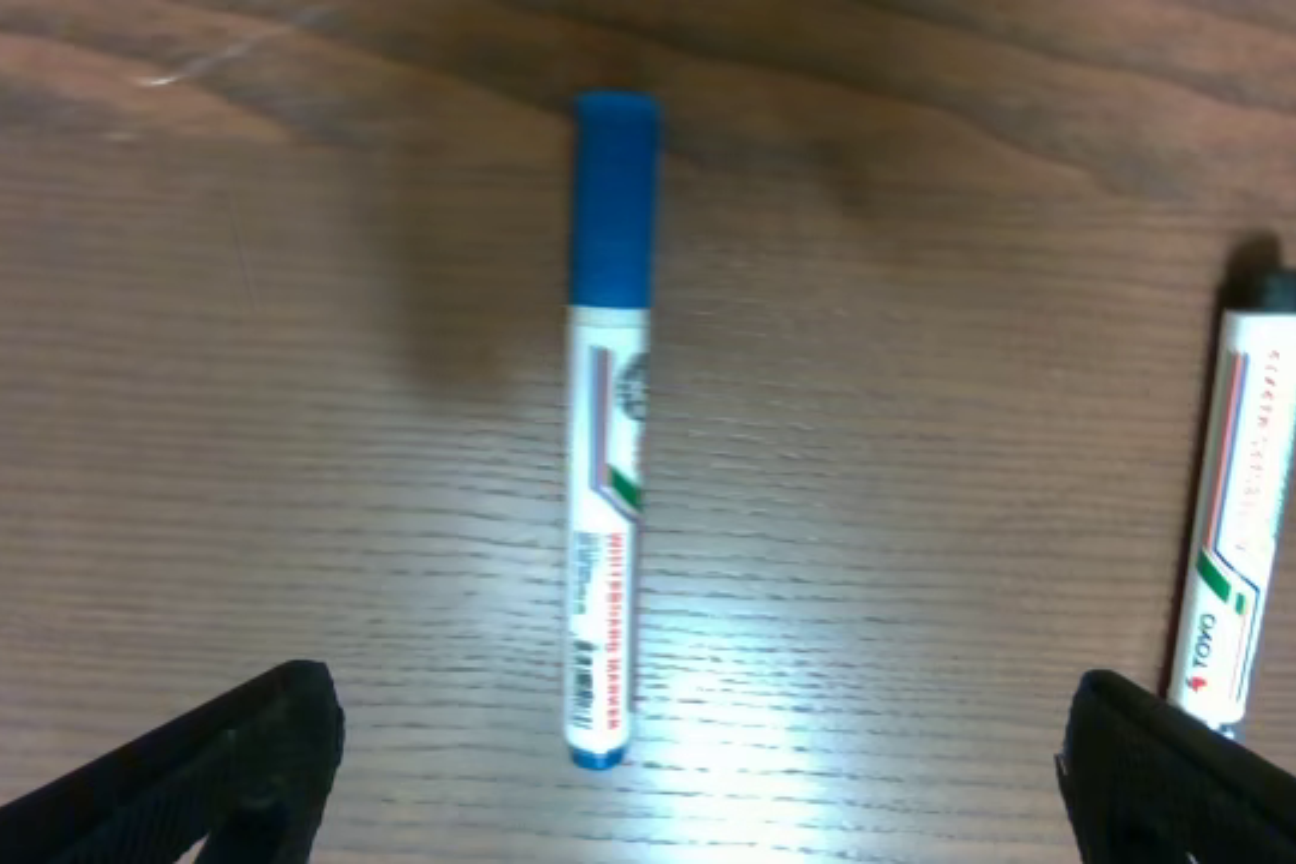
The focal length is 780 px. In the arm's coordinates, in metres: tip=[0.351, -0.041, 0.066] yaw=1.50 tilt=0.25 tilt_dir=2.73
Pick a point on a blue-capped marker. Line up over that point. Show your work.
Blue-capped marker: pixel (618, 116)
Where the gripper would land: (659, 511)
Gap right in the picture ≈ -0.008 m
Gap up in the picture ≈ 0.079 m
Picture right, in the arm's axes = (cos(yaw), sin(yaw)) = (cos(1.50), sin(1.50)) = (0.071, 0.997)
Picture up, in the arm's axes = (-sin(yaw), cos(yaw)) = (-0.997, 0.071)
Move = gap right × picture right + gap up × picture up = -0.008 × (0.071, 0.997) + 0.079 × (-0.997, 0.071) = (-0.079, -0.002) m
Target = tip + move = (0.351, -0.041) + (-0.079, -0.002) = (0.272, -0.043) m
Distance to move = √((-0.079)² + (-0.002)²) = 0.079 m
Lined up to begin with (within 0.02 m)? 0.079 ≥ 0.02, so no
